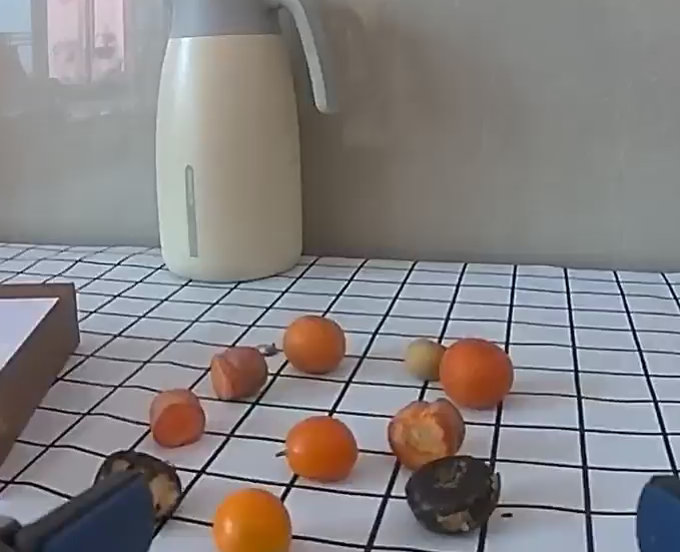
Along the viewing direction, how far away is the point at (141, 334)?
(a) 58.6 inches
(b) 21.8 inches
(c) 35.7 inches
b
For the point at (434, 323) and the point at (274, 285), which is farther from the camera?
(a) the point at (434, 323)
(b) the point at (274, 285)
b
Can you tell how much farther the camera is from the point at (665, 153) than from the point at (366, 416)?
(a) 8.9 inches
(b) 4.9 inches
a
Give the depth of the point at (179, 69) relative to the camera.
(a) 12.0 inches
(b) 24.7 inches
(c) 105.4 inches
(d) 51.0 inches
b
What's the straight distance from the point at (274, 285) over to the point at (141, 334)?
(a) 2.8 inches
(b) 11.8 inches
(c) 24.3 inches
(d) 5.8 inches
d
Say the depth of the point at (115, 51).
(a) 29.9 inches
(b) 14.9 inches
a
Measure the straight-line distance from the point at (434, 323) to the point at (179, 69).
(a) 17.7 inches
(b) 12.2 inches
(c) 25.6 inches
b
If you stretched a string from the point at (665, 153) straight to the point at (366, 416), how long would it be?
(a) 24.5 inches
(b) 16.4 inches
b
